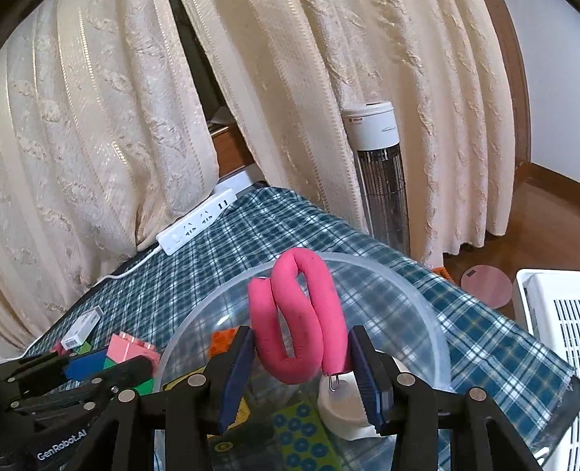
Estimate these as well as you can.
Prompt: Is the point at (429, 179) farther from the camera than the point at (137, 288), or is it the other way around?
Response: The point at (429, 179)

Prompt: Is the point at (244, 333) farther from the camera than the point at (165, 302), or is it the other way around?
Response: The point at (165, 302)

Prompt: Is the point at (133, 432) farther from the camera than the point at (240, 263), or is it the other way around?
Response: The point at (240, 263)

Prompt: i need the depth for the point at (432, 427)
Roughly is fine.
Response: 4 cm

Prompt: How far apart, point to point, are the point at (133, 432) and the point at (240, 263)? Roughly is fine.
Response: 28 cm

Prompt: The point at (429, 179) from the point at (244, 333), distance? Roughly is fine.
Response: 77 cm

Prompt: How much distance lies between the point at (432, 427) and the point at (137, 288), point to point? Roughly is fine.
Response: 48 cm

